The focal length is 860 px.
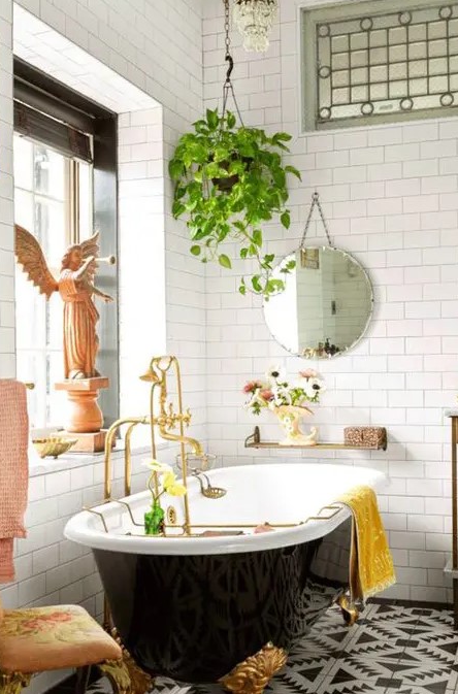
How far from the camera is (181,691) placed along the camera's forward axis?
3476 mm

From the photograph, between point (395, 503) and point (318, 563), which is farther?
point (395, 503)

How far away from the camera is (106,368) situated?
4.65 m

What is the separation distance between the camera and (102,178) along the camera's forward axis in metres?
4.71

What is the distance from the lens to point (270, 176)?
197 inches

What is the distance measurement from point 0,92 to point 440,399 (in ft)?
9.23

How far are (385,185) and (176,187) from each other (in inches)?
46.3

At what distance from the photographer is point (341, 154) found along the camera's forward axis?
16.2 feet

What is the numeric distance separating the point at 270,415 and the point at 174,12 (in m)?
2.35

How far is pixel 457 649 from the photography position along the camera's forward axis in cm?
398

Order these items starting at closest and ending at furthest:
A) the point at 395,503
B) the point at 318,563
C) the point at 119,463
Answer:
the point at 318,563 → the point at 119,463 → the point at 395,503

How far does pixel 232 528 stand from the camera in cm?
418

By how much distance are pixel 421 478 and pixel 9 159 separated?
2.81 meters

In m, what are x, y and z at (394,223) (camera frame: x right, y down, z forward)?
(0.93, -0.70, 4.84)

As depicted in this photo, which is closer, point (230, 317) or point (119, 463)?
point (119, 463)

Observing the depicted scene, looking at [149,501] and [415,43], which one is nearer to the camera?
[149,501]

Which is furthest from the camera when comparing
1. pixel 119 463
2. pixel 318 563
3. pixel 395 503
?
pixel 395 503

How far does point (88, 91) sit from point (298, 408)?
6.65ft

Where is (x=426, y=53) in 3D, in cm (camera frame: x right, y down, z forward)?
(112, -166, 487)

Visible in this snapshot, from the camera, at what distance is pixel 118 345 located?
4661mm

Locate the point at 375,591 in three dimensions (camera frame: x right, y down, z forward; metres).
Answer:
(0.64, 1.07, 3.71)

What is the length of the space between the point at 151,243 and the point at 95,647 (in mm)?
2591

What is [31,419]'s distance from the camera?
13.7ft
